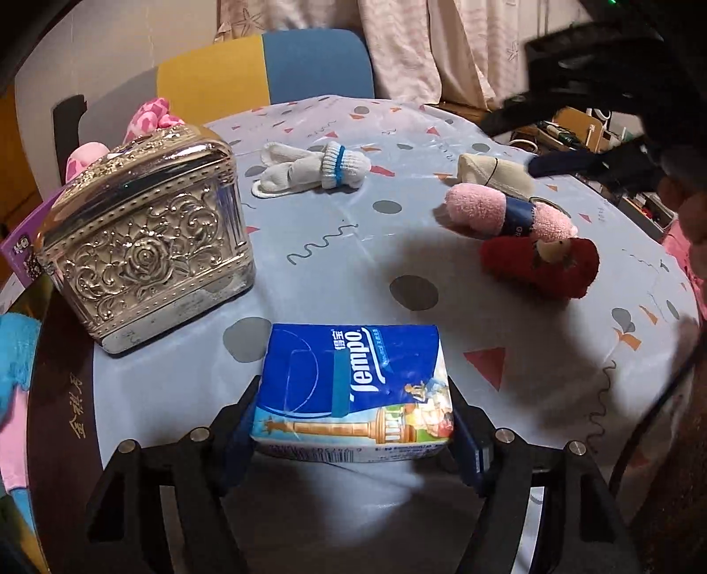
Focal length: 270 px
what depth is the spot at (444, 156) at Maybe 34.9 centimetres.
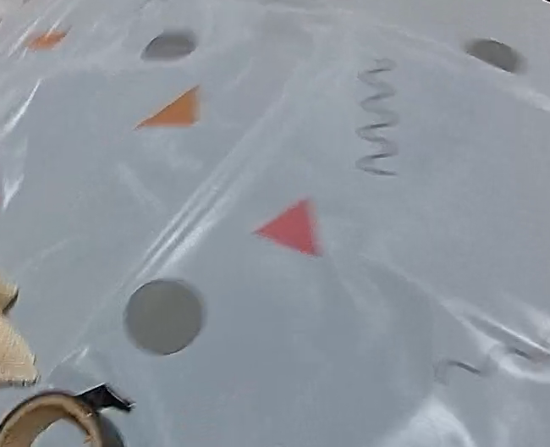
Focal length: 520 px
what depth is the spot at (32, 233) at Maybe 21.9 centimetres.
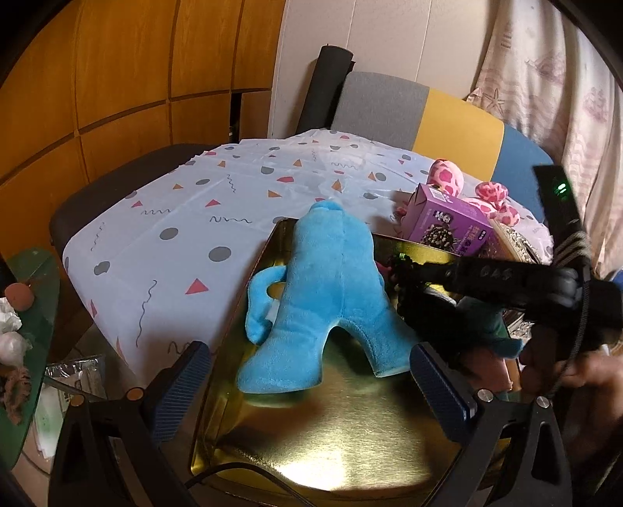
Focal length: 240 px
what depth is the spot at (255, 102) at Maybe 105.7 centimetres.
